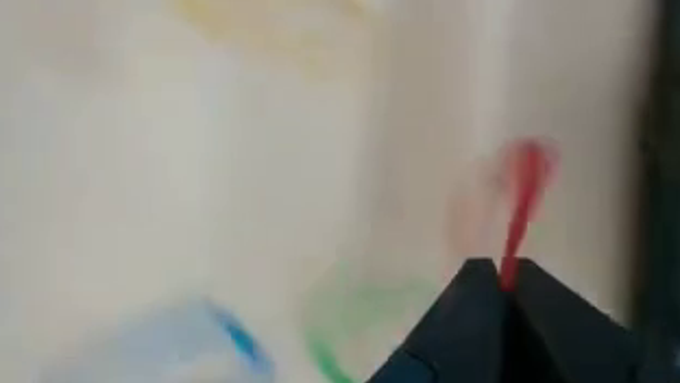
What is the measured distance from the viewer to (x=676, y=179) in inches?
9.46

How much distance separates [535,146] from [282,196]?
3.61 inches

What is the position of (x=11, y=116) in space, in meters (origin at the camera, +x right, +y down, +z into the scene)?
(-0.115, -0.027, 0.260)

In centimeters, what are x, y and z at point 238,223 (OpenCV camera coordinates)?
(-3.5, 1.1, 25.4)

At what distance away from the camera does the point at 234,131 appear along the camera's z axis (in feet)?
0.835

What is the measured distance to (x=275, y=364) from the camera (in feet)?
0.827

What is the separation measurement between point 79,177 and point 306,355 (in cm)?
10.1

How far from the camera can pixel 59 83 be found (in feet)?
0.849

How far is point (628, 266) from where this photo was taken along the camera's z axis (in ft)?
0.805

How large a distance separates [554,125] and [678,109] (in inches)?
1.78

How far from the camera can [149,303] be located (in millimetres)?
255

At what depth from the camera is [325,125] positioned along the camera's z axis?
253 mm

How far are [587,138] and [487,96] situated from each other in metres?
0.039

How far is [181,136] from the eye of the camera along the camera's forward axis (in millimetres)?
256

